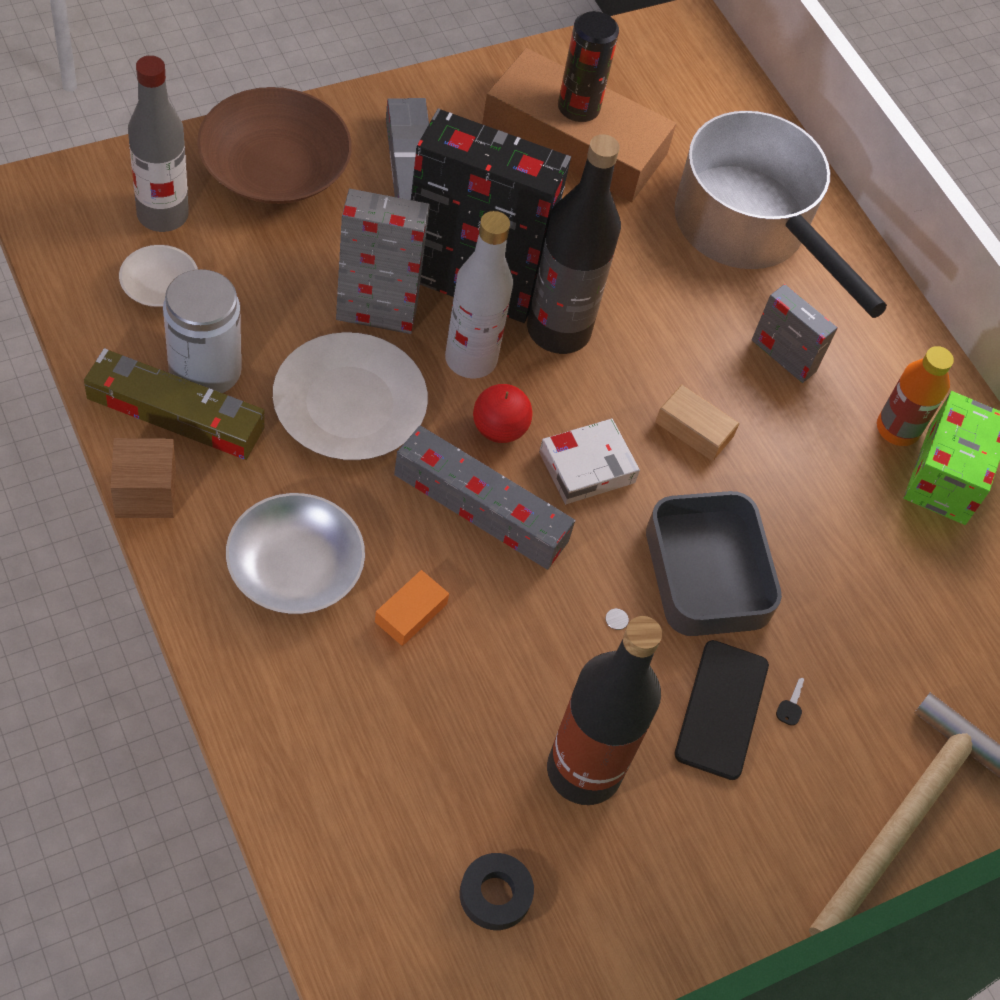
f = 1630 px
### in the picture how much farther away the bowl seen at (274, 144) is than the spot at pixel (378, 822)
0.42 m

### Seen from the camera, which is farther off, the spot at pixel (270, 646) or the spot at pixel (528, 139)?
the spot at pixel (528, 139)

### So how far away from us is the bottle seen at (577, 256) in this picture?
1.72 m

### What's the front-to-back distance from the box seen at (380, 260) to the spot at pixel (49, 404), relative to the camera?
1.08 m

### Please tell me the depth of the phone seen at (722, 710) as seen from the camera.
1.65 m

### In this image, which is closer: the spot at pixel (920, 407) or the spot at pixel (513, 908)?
the spot at pixel (513, 908)

